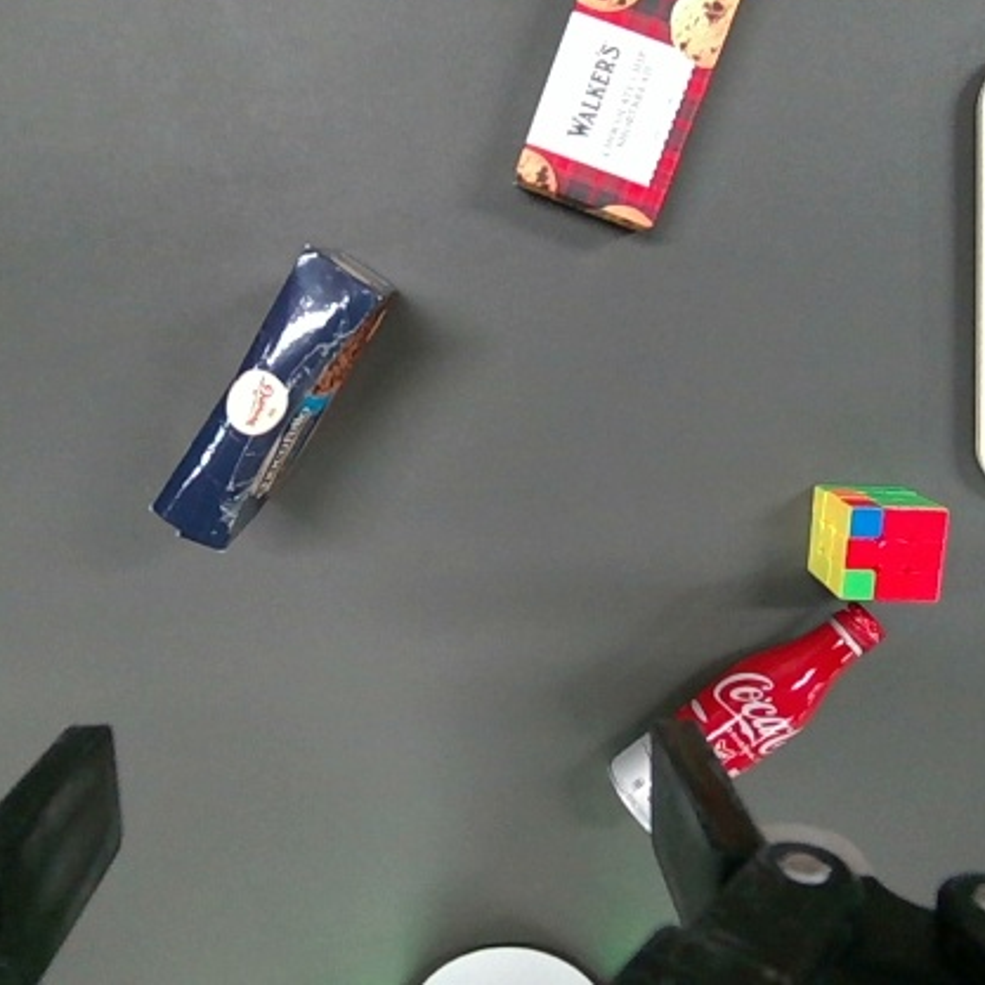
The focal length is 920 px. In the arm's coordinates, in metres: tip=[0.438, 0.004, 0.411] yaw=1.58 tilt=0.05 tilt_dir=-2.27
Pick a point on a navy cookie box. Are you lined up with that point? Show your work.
Navy cookie box: pixel (270, 395)
Spot straight below the gripper: (445, 431)
Offset right in the image: about -0.079 m
Offset up in the image: about 0.034 m
Image right, in the arm's axes = (cos(yaw), sin(yaw)) = (cos(1.58), sin(1.58)) = (-0.009, 1.000)
Image up, in the arm's axes = (-sin(yaw), cos(yaw)) = (-1.000, -0.009)
Move = offset right * image right + offset up * image up = -0.079 * (-0.009, 1.000) + 0.034 * (-1.000, -0.009) = (-0.033, -0.079) m
New position = tip + move = (0.438, 0.004) + (-0.033, -0.079) = (0.405, -0.075) m
Distance to move = sqrt((-0.033)^2 + (-0.079)^2) = 0.086 m
Lined up (within 0.02 m)? 0.086 >= 0.02, so no
